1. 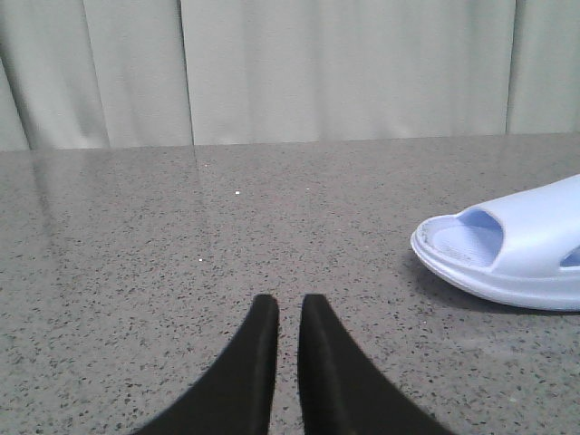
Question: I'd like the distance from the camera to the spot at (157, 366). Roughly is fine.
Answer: 23cm

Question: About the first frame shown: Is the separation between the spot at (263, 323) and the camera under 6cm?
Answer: no

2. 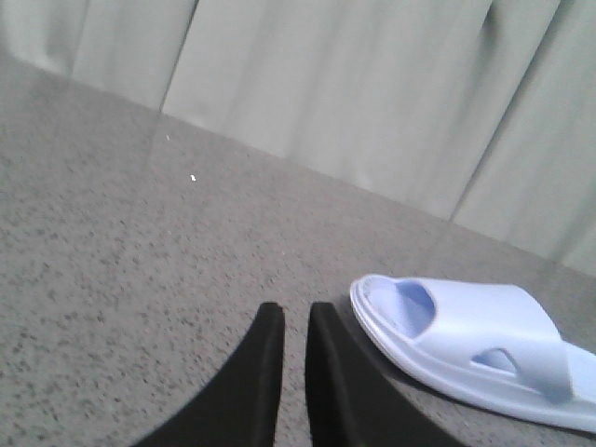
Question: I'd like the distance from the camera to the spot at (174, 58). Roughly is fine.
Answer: 57cm

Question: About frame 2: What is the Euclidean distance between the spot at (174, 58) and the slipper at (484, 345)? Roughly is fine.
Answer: 48cm

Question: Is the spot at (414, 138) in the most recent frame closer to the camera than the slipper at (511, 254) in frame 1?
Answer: no

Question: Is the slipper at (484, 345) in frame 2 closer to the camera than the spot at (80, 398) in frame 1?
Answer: no

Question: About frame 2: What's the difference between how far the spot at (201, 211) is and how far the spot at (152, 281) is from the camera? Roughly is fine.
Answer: 11cm

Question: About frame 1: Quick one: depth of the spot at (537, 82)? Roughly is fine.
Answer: 59cm

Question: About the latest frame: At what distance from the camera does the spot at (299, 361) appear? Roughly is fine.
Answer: 26cm

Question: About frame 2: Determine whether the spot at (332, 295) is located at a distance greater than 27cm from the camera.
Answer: yes

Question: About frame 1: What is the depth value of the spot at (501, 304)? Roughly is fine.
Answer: 27cm

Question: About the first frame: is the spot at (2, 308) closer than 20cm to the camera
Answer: no

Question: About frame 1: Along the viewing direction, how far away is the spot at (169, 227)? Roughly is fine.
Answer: 39cm

